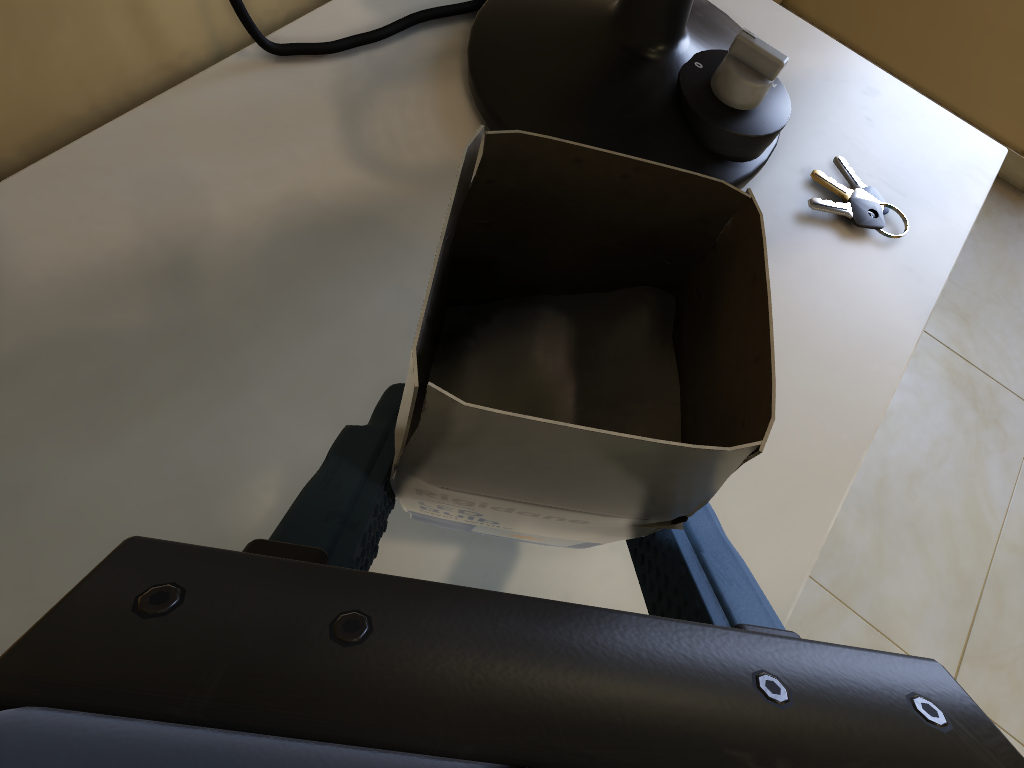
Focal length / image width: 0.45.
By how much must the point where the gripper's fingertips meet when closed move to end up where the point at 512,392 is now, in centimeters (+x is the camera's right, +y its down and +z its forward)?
(-0.2, -1.3, -3.0)

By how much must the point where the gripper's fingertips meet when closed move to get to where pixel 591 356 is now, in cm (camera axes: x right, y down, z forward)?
(1.8, -2.2, -3.3)

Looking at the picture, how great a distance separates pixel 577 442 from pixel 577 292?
7.3 cm

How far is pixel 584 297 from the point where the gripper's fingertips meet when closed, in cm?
4.9

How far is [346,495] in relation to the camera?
92 mm

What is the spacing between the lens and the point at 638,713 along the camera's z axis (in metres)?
0.052

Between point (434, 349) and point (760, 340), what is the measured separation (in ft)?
0.294

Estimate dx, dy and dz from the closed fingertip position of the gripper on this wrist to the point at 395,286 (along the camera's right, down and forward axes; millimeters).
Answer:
(-61, -65, 93)

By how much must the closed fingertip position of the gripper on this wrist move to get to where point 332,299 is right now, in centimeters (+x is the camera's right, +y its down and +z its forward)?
(-9.0, -5.7, 8.6)

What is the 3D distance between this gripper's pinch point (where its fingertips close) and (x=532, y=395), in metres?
0.035

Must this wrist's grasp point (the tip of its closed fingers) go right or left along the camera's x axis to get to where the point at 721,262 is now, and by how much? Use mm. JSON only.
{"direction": "right", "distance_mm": 39}

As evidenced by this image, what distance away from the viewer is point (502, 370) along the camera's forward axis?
0.399 feet

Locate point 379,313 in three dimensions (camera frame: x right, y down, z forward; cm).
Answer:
(-6.6, -3.5, 23.9)

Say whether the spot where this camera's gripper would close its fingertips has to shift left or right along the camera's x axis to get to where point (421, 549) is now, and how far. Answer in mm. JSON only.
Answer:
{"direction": "left", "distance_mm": 40}

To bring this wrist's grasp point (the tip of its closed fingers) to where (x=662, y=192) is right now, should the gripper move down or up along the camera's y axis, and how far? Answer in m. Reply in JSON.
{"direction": "up", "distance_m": 0.050}

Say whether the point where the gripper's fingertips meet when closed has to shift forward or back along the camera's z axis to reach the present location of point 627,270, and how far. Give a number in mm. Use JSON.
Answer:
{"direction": "back", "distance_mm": 36}

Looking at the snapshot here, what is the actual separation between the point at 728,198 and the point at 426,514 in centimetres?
10.2

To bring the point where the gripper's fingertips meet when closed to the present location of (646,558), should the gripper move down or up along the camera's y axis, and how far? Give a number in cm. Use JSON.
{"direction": "down", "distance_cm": 2.6}

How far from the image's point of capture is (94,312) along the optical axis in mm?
219

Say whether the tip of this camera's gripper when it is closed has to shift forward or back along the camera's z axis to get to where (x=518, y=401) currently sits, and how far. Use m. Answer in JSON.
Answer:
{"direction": "back", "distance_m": 0.031}
